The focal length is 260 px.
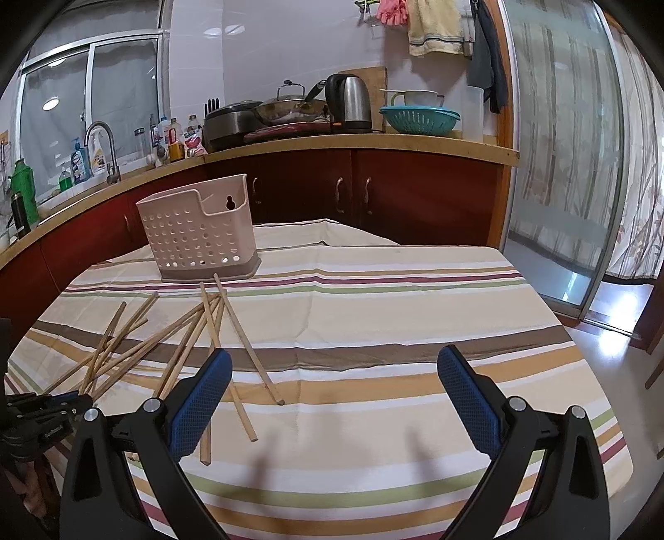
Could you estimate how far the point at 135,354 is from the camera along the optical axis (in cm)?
22.8

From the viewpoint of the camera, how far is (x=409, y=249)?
1.384 feet

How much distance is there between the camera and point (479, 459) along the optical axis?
0.132m

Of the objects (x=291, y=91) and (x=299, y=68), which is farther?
(x=299, y=68)

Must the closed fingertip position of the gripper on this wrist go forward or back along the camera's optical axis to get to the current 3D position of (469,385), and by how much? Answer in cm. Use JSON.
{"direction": "back", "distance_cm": 4.8}

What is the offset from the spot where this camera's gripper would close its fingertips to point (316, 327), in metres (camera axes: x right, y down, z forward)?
(-0.019, 0.014, 0.145)

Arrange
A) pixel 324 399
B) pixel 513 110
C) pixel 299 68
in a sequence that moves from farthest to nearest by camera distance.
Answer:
pixel 299 68 → pixel 513 110 → pixel 324 399

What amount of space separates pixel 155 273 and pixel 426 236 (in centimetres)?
64.0

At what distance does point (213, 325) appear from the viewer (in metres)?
0.282

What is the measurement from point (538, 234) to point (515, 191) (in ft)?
0.946

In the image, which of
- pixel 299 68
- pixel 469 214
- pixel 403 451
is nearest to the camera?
pixel 403 451

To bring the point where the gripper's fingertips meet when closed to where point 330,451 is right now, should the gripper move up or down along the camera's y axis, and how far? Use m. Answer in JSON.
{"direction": "down", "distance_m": 0.090}

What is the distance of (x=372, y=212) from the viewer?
0.679 meters

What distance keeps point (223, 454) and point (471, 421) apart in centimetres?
17.9

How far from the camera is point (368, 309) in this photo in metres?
0.297

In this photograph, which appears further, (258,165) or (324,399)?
(258,165)

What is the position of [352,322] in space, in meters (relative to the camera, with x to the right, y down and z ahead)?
(0.021, 0.047, 0.277)

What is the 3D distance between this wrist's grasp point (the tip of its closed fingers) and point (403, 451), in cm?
10.6

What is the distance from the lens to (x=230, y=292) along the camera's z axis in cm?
34.2

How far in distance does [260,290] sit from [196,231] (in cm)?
13.0

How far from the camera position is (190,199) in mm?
297

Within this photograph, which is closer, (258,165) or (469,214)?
(469,214)

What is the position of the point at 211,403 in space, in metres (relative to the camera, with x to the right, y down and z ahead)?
(-0.050, 0.050, 0.086)

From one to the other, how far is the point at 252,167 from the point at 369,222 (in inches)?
18.75

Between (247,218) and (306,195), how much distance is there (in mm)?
440

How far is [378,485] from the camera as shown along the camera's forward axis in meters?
0.132

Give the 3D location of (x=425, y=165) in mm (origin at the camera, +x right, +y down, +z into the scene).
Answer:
(220, -273, 538)
